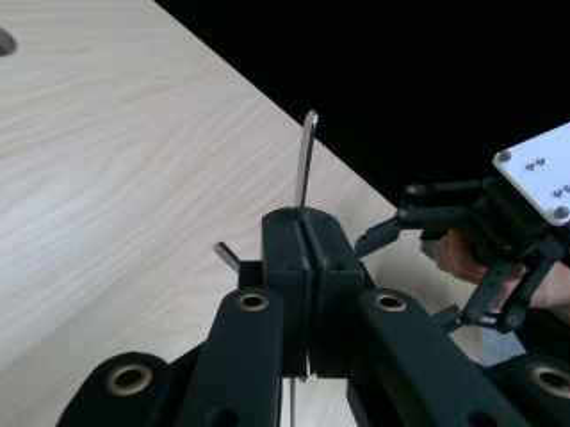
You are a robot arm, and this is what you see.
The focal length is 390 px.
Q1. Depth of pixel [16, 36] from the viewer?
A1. I'd estimate 12.4 in.

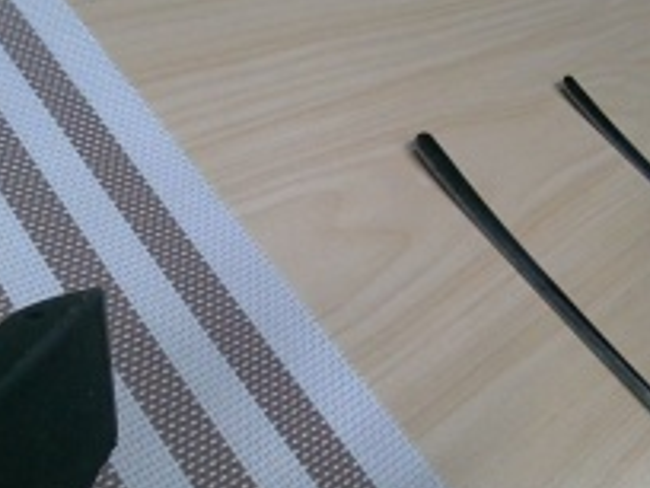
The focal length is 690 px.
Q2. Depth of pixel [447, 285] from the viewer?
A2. I'd estimate 7.8 in.

